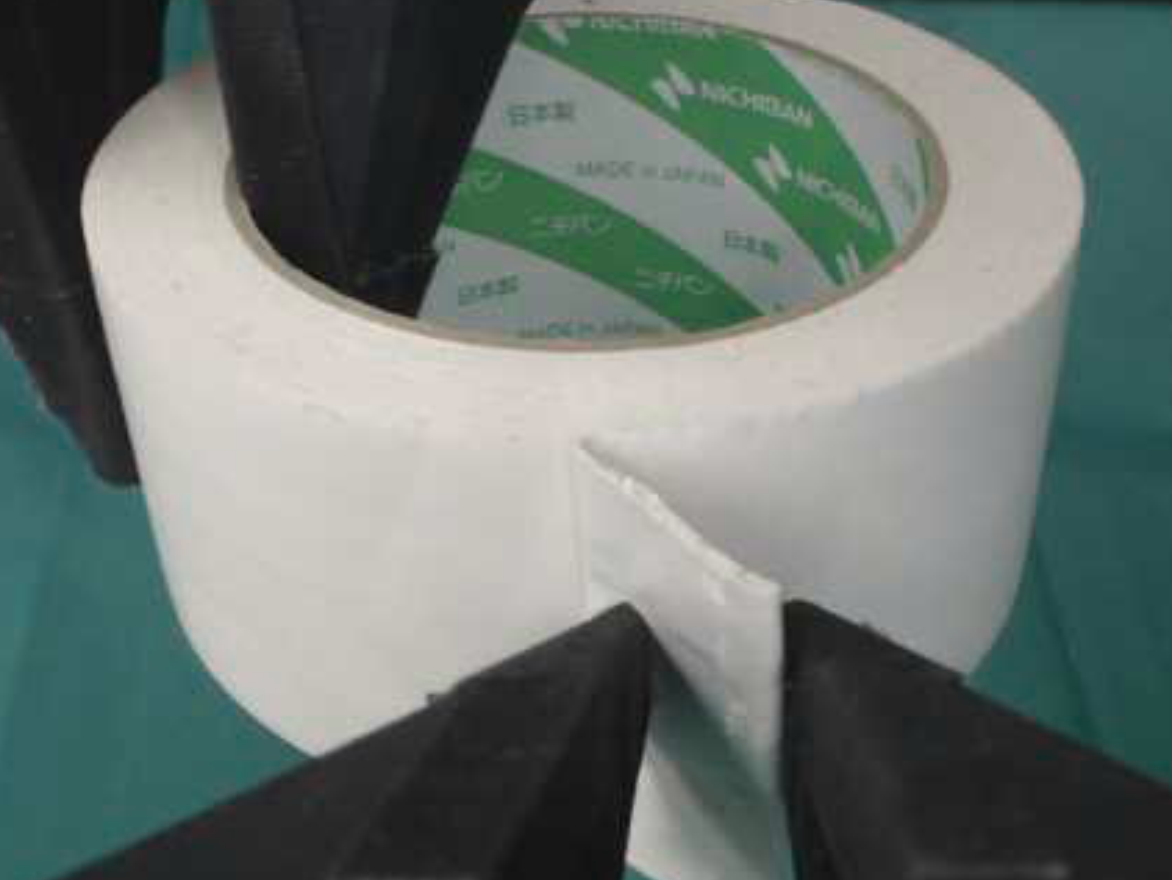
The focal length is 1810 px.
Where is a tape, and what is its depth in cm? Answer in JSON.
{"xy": [729, 362], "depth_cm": 15.8}
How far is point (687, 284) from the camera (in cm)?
24.6
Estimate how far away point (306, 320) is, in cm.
16.3
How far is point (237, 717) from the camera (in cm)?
40.2
